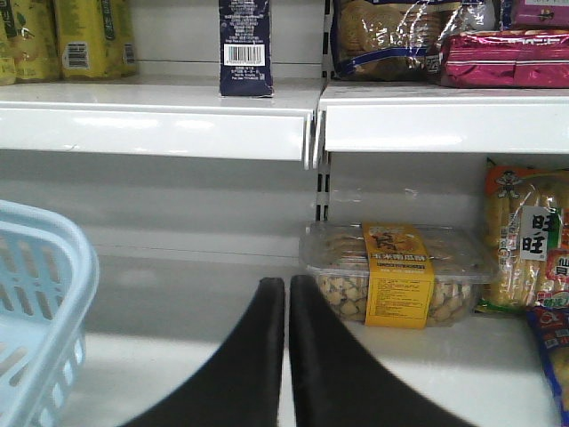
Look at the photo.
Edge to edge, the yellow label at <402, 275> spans 7.2cm.
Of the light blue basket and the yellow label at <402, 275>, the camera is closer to the light blue basket.
